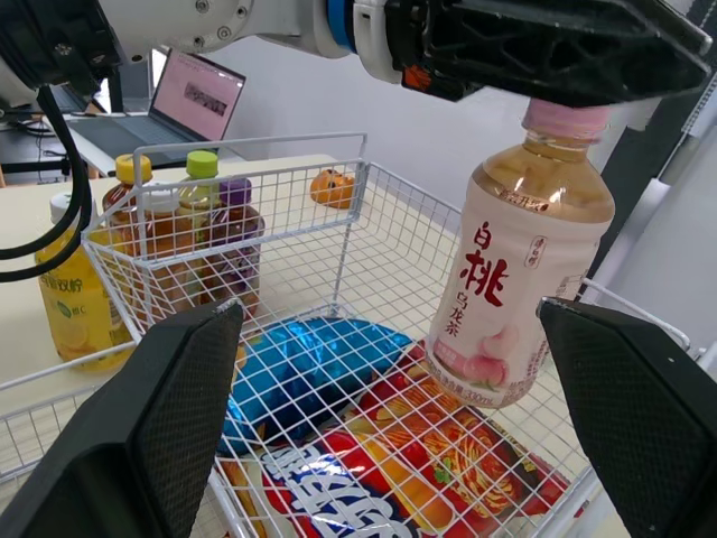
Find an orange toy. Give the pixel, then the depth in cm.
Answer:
(333, 186), 71.0 cm

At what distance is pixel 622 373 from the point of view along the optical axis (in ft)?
0.238

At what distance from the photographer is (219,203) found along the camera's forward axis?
39.0cm

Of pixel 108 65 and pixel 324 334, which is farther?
pixel 324 334

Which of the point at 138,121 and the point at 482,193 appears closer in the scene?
the point at 482,193

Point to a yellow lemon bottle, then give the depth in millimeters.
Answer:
(70,296), 333 millimeters

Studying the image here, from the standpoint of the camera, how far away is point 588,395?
8.3 centimetres

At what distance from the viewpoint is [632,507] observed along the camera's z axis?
0.233 ft

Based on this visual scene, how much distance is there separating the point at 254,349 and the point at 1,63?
0.660 ft

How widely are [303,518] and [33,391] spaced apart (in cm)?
26.6

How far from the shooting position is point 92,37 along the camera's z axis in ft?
0.599

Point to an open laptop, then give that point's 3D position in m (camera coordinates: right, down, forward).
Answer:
[195, 94], at (-0.431, -0.458, 1.134)

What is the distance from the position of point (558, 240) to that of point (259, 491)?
0.708 feet

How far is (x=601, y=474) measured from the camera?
80 millimetres

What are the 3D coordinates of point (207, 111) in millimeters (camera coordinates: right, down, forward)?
(-391, -406, 1113)

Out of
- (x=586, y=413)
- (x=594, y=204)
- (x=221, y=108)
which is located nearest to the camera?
(x=586, y=413)

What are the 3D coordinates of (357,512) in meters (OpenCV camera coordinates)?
(-0.002, 0.131, 0.235)

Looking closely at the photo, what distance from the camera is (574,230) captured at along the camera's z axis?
0.547 ft

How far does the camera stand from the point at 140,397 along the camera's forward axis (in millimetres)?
60

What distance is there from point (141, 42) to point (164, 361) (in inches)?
7.17
